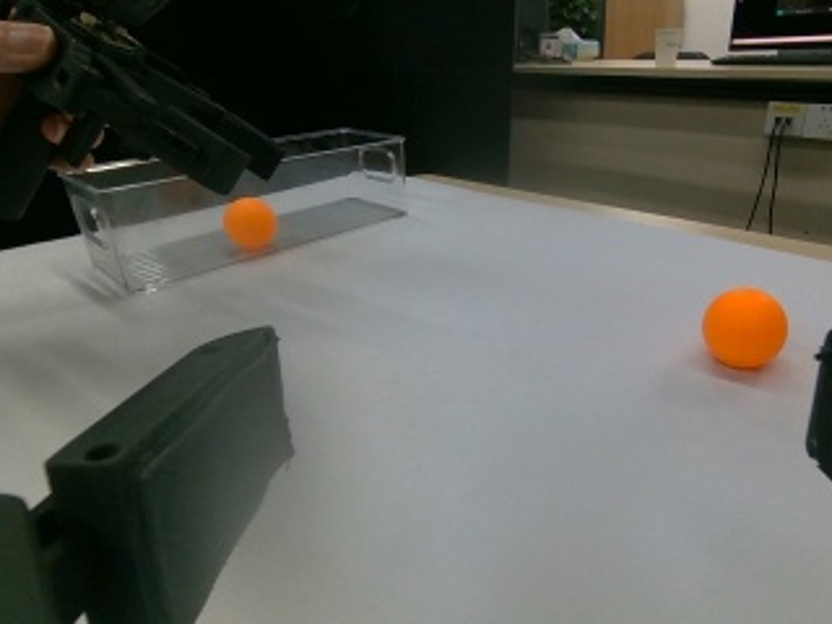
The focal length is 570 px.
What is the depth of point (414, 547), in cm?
19.2
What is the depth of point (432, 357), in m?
0.304
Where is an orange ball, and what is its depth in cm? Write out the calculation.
Position in the image: (744, 323)
Opposite edges: (744, 287), (744, 367)
Span in pixels = 367 - 287 = 80 px
Physical span ≈ 3.9 cm
Depth = focal length · physical span / span in pixels = 570 · 3.9 / 80 = 27.8 cm
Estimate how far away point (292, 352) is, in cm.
31.5
